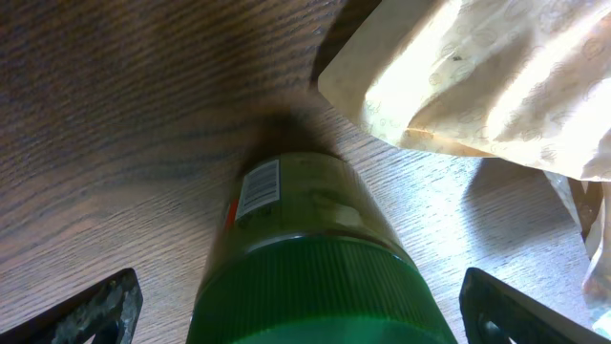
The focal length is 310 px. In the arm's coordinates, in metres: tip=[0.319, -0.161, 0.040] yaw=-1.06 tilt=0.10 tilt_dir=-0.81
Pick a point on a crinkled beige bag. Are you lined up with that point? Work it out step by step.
Crinkled beige bag: pixel (461, 76)
Going straight down, the gripper lands at: (292, 204)
Gap right in the image ~ 0.052 m
Gap up in the image ~ 0.059 m
Image right, in the arm's axes = (cos(yaw), sin(yaw)) = (cos(-1.06), sin(-1.06)) = (0.489, -0.872)
Image up, in the arm's axes = (-sin(yaw), cos(yaw)) = (0.872, 0.489)
Move = gap right * image right + gap up * image up = 0.052 * (0.489, -0.872) + 0.059 * (0.872, 0.489) = (0.077, -0.016) m
Goal = tip + move = (0.319, -0.161) + (0.077, -0.016) = (0.396, -0.177) m
Length of the move = sqrt(0.077**2 + (-0.016)**2) = 0.079 m
Lined up (within 0.02 m)? 0.079 >= 0.02, so no
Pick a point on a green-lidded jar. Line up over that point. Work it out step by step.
Green-lidded jar: pixel (312, 278)
Going straight down, the gripper lands at: (292, 204)
Gap right in the image ~ 0.000 m
Gap up in the image ~ 0.024 m (as if seen from straight overhead; perspective puts the point's pixel below the landing spot)
Image right, in the arm's axes = (cos(yaw), sin(yaw)) = (cos(-1.06), sin(-1.06)) = (0.489, -0.872)
Image up, in the arm's axes = (-sin(yaw), cos(yaw)) = (0.872, 0.489)
Move = gap right * image right + gap up * image up = 0.000 * (0.489, -0.872) + 0.024 * (0.872, 0.489) = (0.021, 0.012) m
Goal = tip + move = (0.319, -0.161) + (0.021, 0.012) = (0.340, -0.149) m
Length of the move = sqrt(0.021**2 + 0.012**2) = 0.024 m
Lined up already (within 0.02 m)? 0.024 >= 0.02, so no
